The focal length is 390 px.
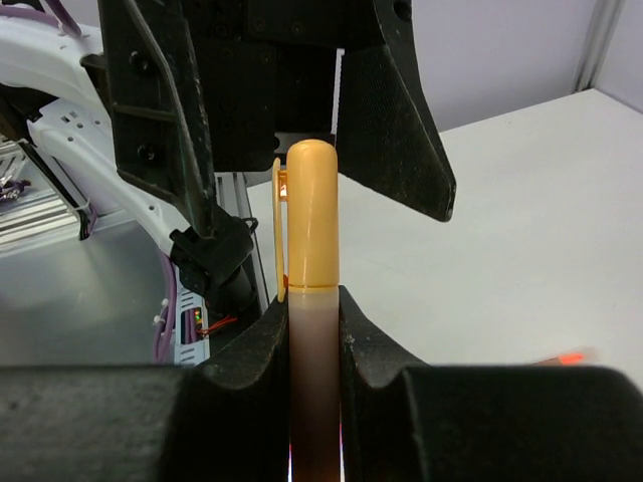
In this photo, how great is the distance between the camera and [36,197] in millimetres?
816

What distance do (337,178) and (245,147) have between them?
0.07m

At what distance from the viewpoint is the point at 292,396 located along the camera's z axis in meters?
0.10

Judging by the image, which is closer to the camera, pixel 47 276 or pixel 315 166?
pixel 315 166

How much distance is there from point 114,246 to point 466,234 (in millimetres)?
568

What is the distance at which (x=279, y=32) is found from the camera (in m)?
0.15

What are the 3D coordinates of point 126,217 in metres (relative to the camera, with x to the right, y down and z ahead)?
(-0.353, -0.045, 0.712)

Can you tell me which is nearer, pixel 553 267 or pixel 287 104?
pixel 287 104

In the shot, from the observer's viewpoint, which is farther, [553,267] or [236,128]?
[553,267]

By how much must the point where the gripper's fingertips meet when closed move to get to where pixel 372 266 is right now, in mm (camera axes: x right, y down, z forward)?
(74, 13, 392)

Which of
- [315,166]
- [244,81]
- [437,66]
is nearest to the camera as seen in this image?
[315,166]

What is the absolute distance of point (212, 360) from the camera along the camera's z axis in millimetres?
82

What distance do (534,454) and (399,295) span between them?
48.1 centimetres

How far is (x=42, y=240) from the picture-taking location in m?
0.71

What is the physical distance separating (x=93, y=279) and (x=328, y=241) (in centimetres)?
62.4

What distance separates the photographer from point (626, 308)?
1.436ft

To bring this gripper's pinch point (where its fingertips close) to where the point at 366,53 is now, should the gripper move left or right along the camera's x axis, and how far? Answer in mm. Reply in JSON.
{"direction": "right", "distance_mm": 19}

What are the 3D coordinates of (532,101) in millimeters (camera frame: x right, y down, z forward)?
(443, -291, 809)

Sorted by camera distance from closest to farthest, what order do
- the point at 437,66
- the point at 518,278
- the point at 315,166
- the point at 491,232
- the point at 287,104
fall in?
1. the point at 315,166
2. the point at 287,104
3. the point at 518,278
4. the point at 491,232
5. the point at 437,66

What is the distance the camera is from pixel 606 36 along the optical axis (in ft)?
2.36

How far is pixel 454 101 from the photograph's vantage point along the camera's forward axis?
2.518 feet

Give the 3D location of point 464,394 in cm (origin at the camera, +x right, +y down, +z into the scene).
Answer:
(1.2, 1.3, 3.3)

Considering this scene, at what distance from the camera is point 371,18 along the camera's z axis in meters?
0.14

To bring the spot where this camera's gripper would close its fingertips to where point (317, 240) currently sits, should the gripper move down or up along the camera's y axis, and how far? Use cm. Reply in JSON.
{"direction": "up", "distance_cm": 2.1}

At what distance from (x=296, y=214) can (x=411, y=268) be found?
442 millimetres

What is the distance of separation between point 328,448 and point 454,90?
776 mm

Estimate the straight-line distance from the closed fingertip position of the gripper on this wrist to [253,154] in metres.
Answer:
0.06
